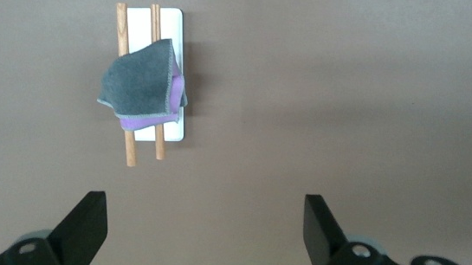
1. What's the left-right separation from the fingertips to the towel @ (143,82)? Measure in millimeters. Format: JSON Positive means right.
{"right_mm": -107}
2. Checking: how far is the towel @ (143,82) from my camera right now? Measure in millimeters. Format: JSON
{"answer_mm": 464}
